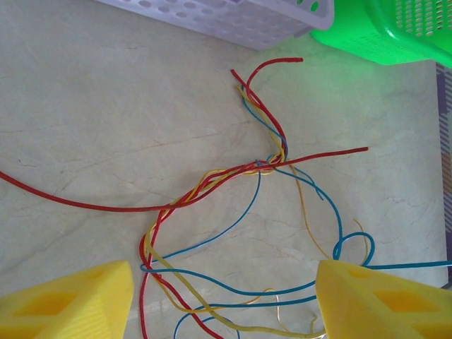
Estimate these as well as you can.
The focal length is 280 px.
Verify: TCP axis passes within 5 cm of the white basket at (253,24).

No

how far left right up down to get on the green basket at (388,32)
Use a full sentence.

Aligning the claw with the green basket at (388,32) in the gripper's own frame takes 15.5 cm to the right and 7.6 cm up.

What's the depth to the white basket at (253,24)? Use a full sentence.

Relative to the camera, the white basket at (253,24) sits at a depth of 23.0 cm.

How far does the hand have to reach forward to get level with the green basket at (388,32)? Use a full sentence.

The forward distance from the fingertips along the gripper's pointing direction to the green basket at (388,32) is 21.7 cm.

